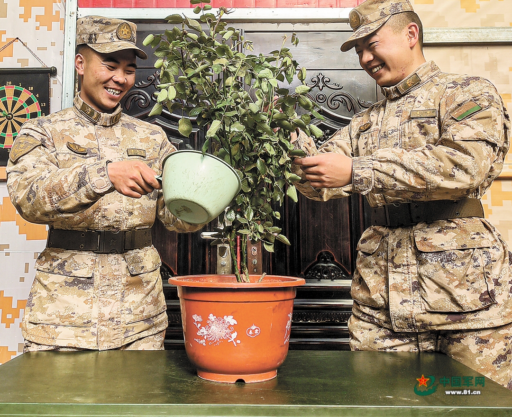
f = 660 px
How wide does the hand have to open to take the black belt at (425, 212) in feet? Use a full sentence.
The real width of the black belt at (425, 212) is roughly 0.2 ft.

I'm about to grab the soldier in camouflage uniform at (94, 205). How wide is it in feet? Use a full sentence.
The width of the soldier in camouflage uniform at (94, 205) is 1.8 ft.

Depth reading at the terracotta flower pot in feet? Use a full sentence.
The camera's distance to the terracotta flower pot comes out to 4.7 ft.

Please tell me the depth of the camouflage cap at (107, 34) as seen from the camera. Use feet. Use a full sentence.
In camera coordinates, the camouflage cap at (107, 34) has a depth of 6.8 ft.

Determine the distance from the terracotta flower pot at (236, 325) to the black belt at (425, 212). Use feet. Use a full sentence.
Between the terracotta flower pot at (236, 325) and the black belt at (425, 212), the distance is 2.3 ft.

